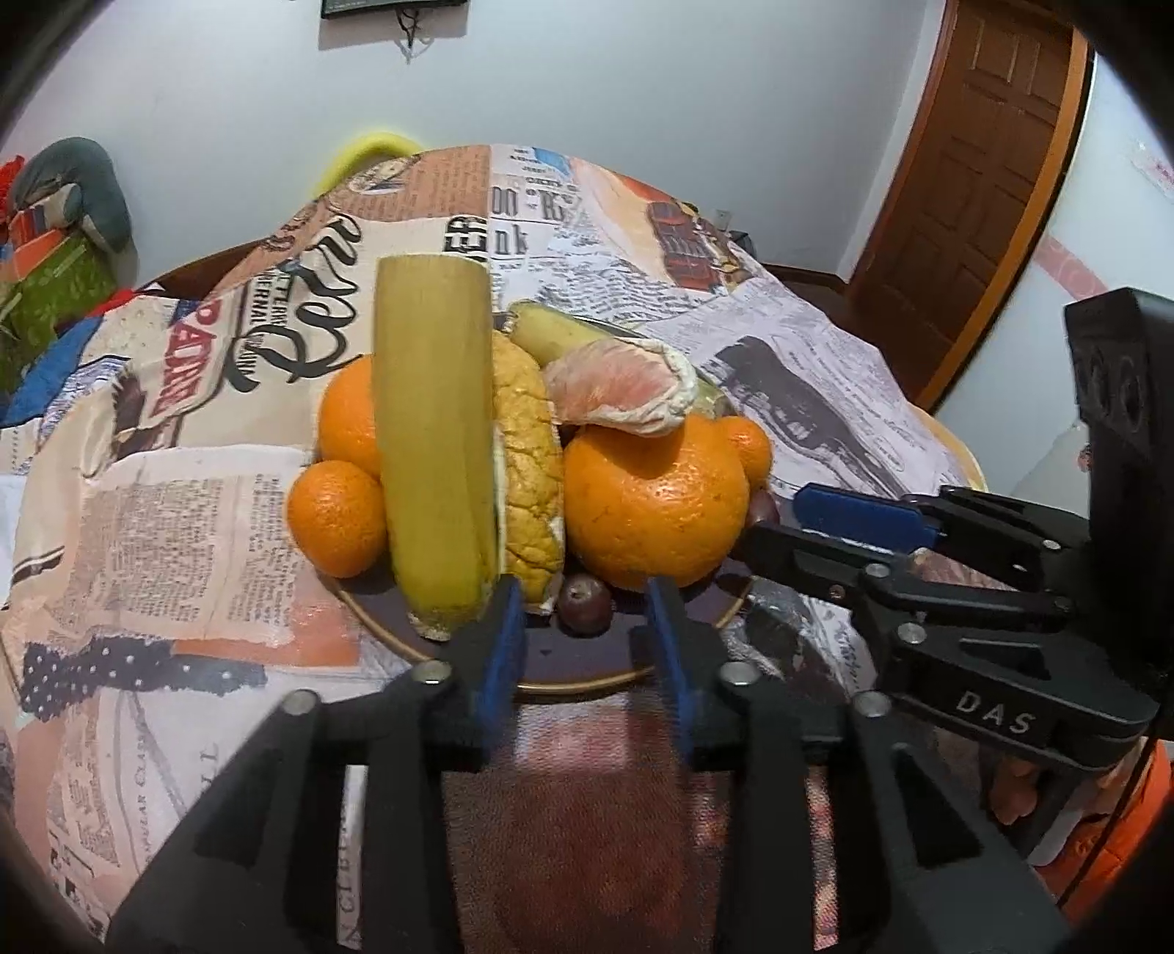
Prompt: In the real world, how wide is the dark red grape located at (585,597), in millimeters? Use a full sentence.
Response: The dark red grape located at (585,597) is approximately 18 mm in width.

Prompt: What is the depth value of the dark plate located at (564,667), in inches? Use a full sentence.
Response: From where the picture was taken, the dark plate located at (564,667) is about 5.2 in away.

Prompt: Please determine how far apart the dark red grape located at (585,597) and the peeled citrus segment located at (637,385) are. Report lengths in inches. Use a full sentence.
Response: A string stretched from the dark red grape located at (585,597) to the peeled citrus segment located at (637,385) would measure 2.6 in.

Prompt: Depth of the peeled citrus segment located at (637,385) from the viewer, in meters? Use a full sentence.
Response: The peeled citrus segment located at (637,385) appears at a camera distance of 0.126 m.

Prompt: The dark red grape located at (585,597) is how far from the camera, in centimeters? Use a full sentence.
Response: The estimated depth of the dark red grape located at (585,597) from the camera is 13.8 cm.

